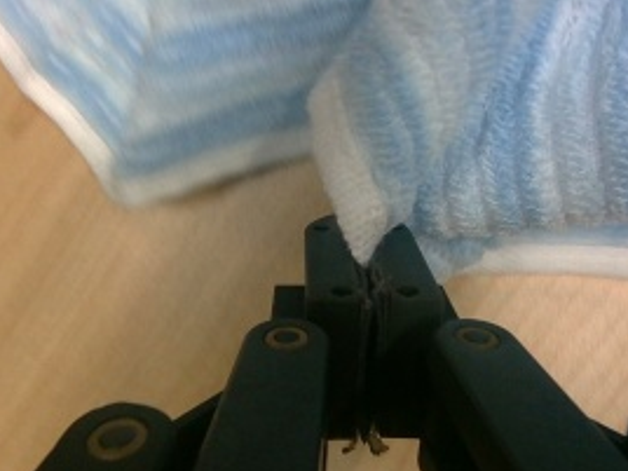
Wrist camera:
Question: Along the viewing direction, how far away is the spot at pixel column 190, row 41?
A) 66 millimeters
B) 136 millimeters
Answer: B)

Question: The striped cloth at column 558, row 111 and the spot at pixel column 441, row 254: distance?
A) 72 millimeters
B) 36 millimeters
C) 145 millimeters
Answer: B)

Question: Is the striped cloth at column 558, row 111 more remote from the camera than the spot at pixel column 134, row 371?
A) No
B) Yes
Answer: A)

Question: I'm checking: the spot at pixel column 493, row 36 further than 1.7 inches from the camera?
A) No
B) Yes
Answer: B)

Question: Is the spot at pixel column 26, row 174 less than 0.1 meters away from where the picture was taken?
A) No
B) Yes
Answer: A)

